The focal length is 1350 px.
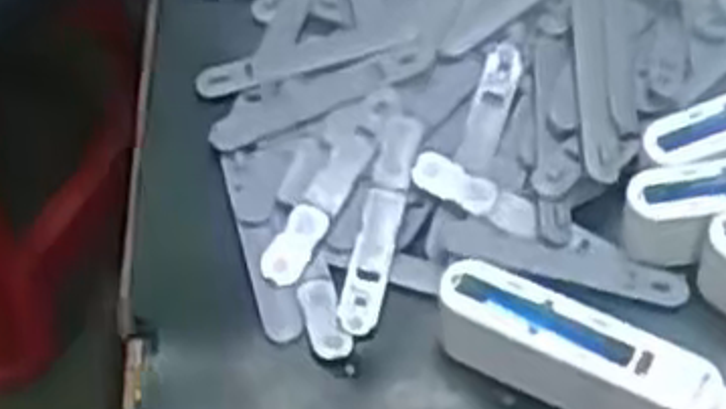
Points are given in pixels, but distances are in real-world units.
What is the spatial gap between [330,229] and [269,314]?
0.137ft

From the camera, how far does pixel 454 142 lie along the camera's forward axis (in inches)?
21.13

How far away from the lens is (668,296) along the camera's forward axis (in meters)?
0.51

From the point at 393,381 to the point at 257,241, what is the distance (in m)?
0.08

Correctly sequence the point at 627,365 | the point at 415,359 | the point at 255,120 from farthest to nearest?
1. the point at 255,120
2. the point at 415,359
3. the point at 627,365

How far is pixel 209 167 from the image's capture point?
550mm

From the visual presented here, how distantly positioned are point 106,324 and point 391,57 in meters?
0.74

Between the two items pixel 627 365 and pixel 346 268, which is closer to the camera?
pixel 627 365

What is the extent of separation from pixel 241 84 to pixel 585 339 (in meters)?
0.19

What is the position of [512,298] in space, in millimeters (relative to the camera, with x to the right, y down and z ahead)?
(53, 33, 473)

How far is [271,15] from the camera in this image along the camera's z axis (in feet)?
1.95

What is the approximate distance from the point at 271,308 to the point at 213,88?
0.367ft

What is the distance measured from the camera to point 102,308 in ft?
4.02

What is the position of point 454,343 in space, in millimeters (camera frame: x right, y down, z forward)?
(34, 51, 499)

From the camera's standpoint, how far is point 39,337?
1264mm

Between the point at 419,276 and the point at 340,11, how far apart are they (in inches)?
5.11

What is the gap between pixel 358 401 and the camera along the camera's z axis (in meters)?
0.49

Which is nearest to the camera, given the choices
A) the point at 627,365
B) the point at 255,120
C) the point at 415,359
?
the point at 627,365

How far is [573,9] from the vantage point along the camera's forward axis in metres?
0.56

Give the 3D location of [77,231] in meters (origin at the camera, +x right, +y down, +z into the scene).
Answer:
(-0.255, 0.025, 1.225)

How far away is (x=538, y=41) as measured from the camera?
0.56 m

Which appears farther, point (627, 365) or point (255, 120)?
point (255, 120)
